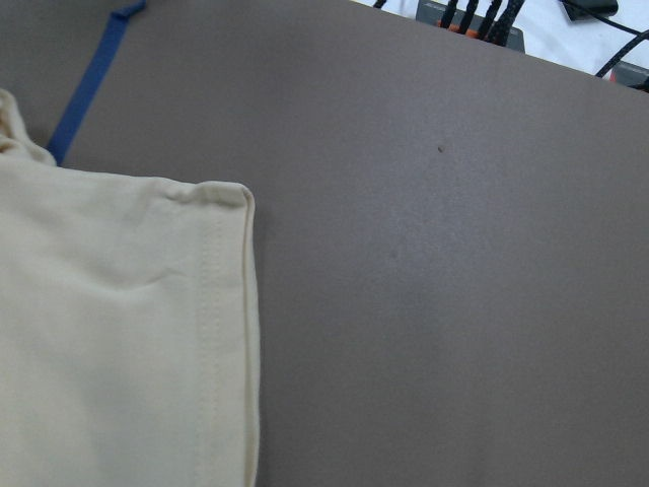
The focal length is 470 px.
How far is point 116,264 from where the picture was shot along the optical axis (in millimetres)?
216

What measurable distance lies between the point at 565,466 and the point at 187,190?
0.729 feet

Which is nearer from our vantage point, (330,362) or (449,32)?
(330,362)

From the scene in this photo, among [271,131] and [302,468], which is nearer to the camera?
[302,468]

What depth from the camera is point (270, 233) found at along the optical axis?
0.760 ft

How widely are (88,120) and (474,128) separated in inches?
8.08

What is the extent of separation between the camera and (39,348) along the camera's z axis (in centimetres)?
20.1

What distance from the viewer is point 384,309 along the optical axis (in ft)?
0.749

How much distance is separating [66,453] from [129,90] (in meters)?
0.174

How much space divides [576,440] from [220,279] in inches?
7.28

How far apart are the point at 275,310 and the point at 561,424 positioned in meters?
0.146

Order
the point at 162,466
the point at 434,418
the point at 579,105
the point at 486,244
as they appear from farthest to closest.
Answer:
1. the point at 579,105
2. the point at 486,244
3. the point at 434,418
4. the point at 162,466

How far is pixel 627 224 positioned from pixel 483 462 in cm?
15.2

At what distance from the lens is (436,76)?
27.1 centimetres

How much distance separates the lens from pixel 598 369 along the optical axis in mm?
233

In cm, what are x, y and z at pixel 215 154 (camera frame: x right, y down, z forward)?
(-5.6, -4.5, 24.0)

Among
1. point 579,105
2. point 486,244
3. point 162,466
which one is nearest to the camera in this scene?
point 162,466

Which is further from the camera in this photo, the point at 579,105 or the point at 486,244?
the point at 579,105

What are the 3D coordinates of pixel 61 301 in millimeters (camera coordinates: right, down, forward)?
(-116, 26, 206)

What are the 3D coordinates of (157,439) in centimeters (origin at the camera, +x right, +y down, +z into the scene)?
(-7.1, 8.3, 19.8)

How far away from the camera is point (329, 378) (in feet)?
0.707

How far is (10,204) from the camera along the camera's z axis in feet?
0.675

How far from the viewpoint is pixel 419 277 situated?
0.235 metres
